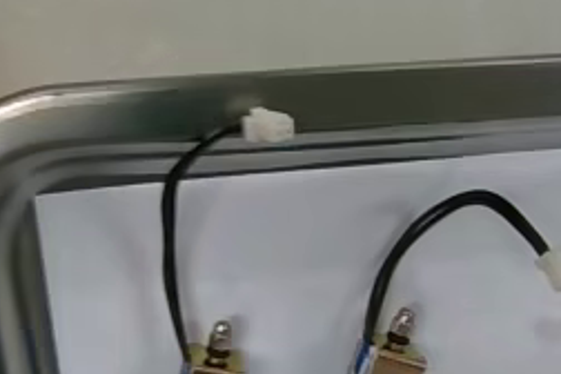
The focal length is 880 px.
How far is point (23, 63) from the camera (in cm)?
19.2
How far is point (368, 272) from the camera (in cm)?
21.7
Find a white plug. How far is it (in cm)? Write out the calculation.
Position in the image: (261, 123)
Edge pixels: (241, 125), (294, 125)
Size in pixels = 294 - 241 = 53 px
True size ≈ 1.0 cm
Distance = focal length · true size / size in pixels = 880 · 1.0 / 53 = 16.6 cm
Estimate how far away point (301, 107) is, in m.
0.173
